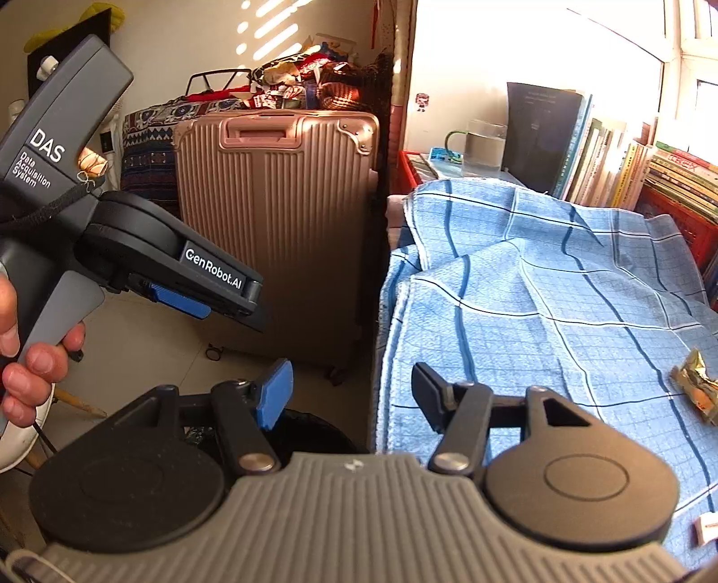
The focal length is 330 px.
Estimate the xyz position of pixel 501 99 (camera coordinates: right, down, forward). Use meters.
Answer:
(0.310, -0.394, 0.582)

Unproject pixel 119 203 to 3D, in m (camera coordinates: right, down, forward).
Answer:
(-0.088, -0.031, 0.100)

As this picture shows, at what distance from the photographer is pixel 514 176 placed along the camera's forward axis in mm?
579

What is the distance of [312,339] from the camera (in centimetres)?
94.5

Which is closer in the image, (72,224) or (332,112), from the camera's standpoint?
(72,224)

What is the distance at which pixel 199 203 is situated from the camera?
74.4cm

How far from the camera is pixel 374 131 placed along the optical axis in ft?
2.110

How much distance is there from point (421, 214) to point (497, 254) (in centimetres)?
9.4

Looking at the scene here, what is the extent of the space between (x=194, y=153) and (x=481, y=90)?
2.133ft

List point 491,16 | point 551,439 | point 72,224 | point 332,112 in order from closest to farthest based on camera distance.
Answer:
1. point 551,439
2. point 72,224
3. point 491,16
4. point 332,112

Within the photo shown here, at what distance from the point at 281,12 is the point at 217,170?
1000mm

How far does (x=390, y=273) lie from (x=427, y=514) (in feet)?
0.880

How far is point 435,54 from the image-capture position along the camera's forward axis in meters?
0.552

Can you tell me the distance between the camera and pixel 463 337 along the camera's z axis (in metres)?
0.262

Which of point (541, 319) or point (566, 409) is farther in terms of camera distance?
point (541, 319)

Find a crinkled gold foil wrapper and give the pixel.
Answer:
[699,386]

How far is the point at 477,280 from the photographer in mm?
302

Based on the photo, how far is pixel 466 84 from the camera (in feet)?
1.900
